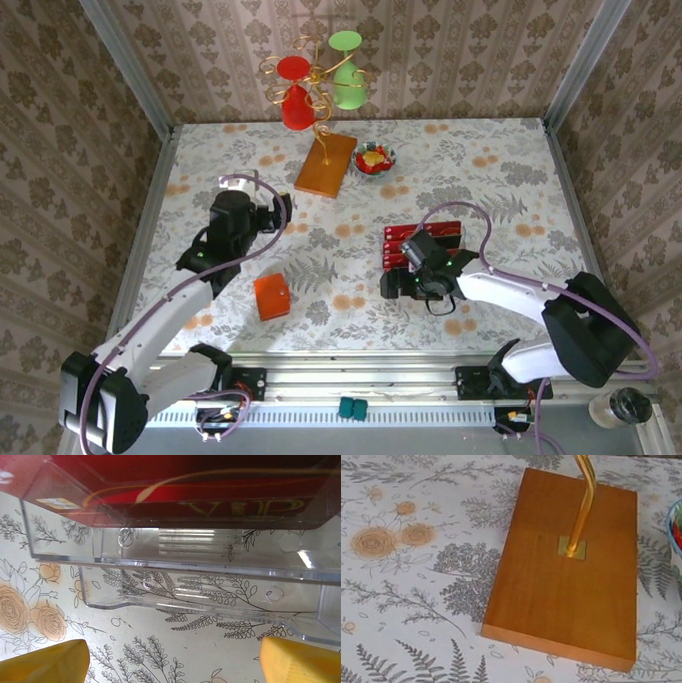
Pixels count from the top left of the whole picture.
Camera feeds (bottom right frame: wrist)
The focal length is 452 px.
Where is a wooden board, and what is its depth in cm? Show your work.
Position in the image: (564, 571)
Endpoints: (503, 551), (636, 583)
Apparent size = sqrt((636 - 503)**2 + (583 - 551)**2) = 137 px
Real size ~ 11.8 cm
Distance = focal length * real size / apparent size = 452 * 11.8 / 137 = 38.9 cm
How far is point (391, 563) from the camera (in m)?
0.404
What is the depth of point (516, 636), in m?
0.351
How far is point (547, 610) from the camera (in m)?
0.363
